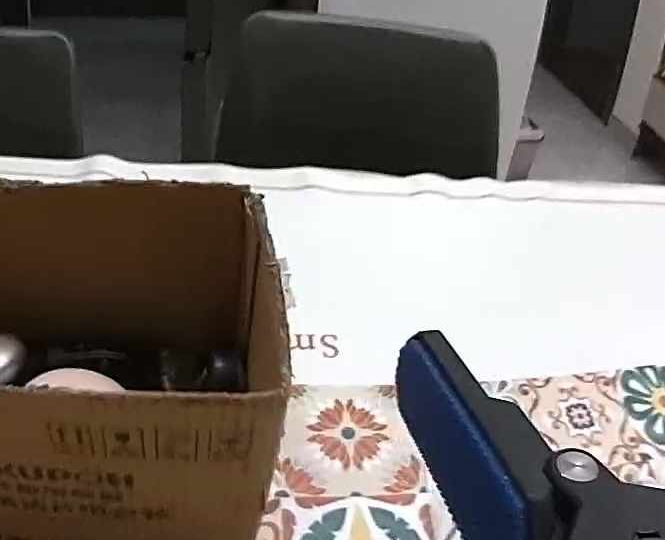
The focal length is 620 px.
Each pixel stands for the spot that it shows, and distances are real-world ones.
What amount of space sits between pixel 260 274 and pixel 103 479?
128mm

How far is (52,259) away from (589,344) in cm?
42.3

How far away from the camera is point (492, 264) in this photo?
56.6 cm

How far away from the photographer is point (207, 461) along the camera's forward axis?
0.244 meters

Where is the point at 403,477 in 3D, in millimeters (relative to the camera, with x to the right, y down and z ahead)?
(49, 131, 376)

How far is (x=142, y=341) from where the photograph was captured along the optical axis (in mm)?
387

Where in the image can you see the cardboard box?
[77,447]

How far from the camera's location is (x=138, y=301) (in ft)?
1.199

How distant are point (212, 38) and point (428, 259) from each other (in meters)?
1.241

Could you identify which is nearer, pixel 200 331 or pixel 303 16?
pixel 200 331

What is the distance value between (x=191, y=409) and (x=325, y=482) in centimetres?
17.3

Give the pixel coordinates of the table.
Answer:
(527, 257)

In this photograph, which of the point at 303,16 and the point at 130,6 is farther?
the point at 130,6

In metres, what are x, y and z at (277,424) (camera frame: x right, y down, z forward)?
(-0.020, 0.061, 0.238)

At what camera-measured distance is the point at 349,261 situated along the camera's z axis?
0.543 meters

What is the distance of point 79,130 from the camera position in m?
0.652

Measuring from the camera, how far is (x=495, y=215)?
0.636 metres

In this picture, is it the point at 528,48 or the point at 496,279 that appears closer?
the point at 496,279

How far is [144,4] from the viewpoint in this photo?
2912 mm
